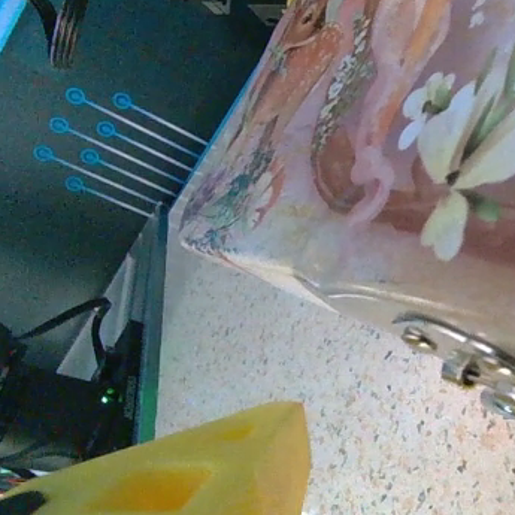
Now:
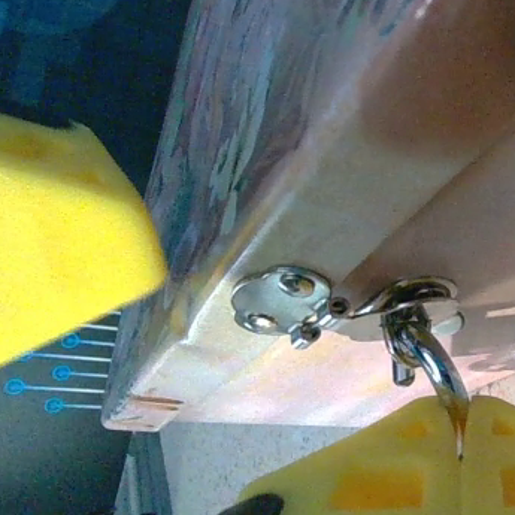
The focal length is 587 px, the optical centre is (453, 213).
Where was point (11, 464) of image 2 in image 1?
[22, 223]
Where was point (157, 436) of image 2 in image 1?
[163, 253]
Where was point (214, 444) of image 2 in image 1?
[223, 292]
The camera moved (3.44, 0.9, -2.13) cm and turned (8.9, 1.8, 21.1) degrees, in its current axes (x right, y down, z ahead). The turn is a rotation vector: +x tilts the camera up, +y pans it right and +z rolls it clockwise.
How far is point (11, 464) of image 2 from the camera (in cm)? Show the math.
In image 1: (22, 223)
Lens distortion: too large to triangulate
Depth by eye ≈ 61.9 cm
